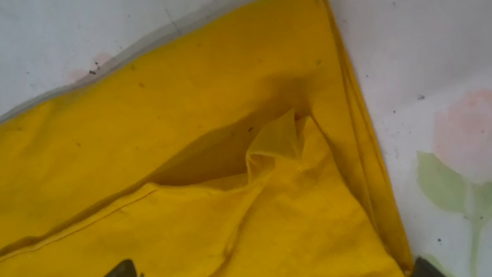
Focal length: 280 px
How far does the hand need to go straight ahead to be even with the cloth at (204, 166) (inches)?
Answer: Along the gripper's pointing direction, the cloth at (204, 166) lies ahead of the fingertips by 2.6 inches.
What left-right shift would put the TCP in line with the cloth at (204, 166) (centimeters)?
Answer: The left-right offset of the cloth at (204, 166) with respect to the end effector is 3.7 centimeters to the left.
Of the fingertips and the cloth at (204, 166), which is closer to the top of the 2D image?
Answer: The cloth at (204, 166) is nearer the top of the 2D image than the fingertips.
